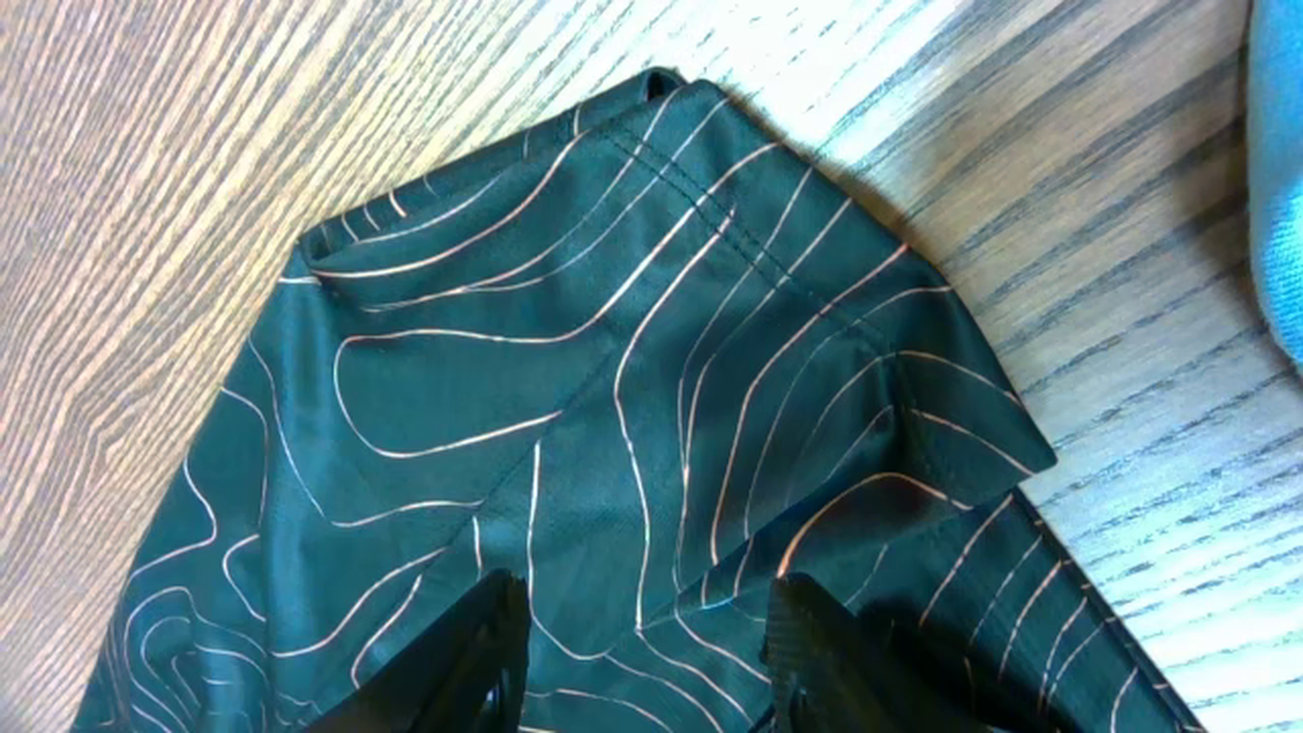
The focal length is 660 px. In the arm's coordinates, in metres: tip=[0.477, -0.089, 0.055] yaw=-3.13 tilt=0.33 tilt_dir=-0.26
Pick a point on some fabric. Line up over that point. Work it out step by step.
Fabric: at (613, 377)
Going straight down, the gripper lands at: (725, 441)
Gap right in the image ≈ -0.027 m
Gap up in the image ≈ 0.011 m
Image right, in the arm's axes = (cos(yaw), sin(yaw)) = (cos(-3.13), sin(-3.13)) = (-1.000, -0.012)
Image up, in the arm's axes = (-sin(yaw), cos(yaw)) = (0.012, -1.000)
Move = gap right × image right + gap up × image up = -0.027 × (-1.000, -0.012) + 0.011 × (0.012, -1.000) = (0.027, -0.011) m
Goal = tip + move = (0.477, -0.089) + (0.027, -0.011) = (0.504, -0.100) m
Length of the move = √(0.027² + (-0.011)²) = 0.029 m
Lined up before the move (within 0.02 m)? 0.029 ≥ 0.02, so no
